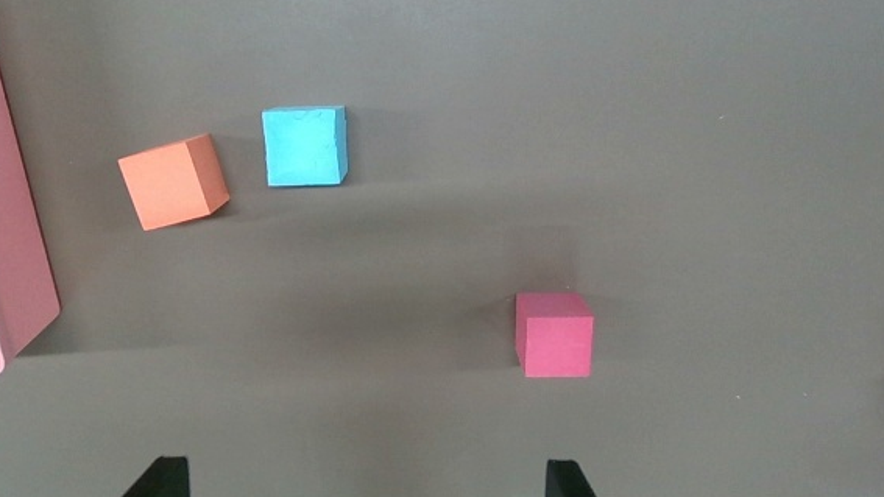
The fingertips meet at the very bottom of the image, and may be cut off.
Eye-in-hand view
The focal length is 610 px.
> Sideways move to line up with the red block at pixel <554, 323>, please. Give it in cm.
right: 13.7 cm
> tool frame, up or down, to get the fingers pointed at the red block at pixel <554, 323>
down
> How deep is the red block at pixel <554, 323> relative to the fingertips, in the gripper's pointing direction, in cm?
approx. 36.5 cm
